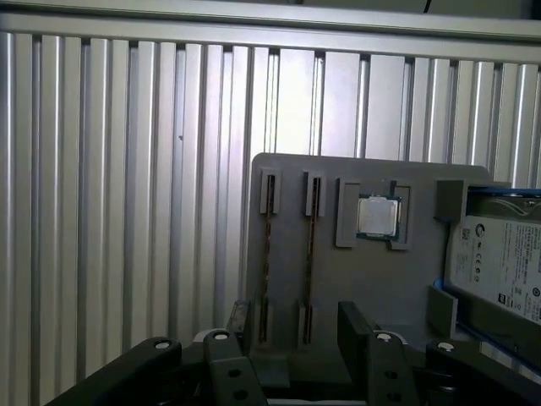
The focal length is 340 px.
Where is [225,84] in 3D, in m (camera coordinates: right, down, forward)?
(-0.039, -0.105, 0.284)

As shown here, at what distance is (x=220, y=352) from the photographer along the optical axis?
9.7 centimetres

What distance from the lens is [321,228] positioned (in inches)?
11.19

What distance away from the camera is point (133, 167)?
11.26 inches

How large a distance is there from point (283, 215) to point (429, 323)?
161mm

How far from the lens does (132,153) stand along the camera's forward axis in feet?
0.94

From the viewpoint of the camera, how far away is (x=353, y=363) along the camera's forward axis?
0.12 m

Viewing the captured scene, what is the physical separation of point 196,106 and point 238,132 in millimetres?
42

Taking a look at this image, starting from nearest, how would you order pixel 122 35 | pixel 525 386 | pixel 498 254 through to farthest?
pixel 525 386
pixel 498 254
pixel 122 35

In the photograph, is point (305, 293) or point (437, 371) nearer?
point (437, 371)

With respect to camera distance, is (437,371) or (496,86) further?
(496,86)

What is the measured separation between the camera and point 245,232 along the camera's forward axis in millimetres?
291

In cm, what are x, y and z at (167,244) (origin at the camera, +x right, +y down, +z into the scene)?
(-8.9, 3.3, 28.8)

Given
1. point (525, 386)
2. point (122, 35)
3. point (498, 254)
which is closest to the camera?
point (525, 386)

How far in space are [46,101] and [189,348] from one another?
10.71 inches

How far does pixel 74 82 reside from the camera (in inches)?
10.99

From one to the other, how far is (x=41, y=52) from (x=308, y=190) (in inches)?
9.99

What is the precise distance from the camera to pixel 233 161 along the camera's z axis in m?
0.29

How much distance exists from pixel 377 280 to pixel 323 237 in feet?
0.20

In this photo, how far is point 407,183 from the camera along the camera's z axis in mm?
274

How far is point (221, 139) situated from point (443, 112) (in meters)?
0.20

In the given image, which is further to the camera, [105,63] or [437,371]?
[105,63]

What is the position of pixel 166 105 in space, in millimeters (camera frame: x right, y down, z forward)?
(-89, -86, 283)
